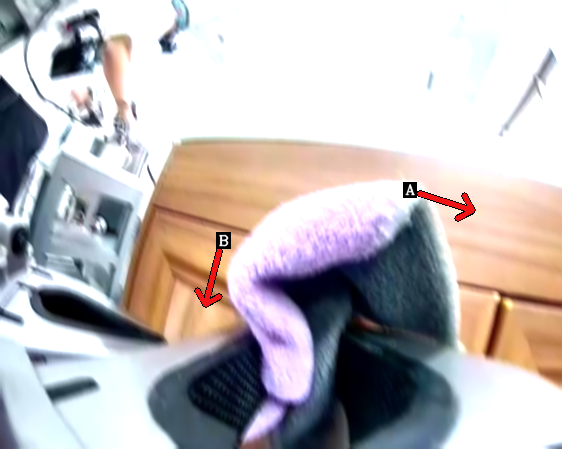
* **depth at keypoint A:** 8 cm.
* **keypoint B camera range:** 15 cm.
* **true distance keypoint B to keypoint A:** 19 cm.
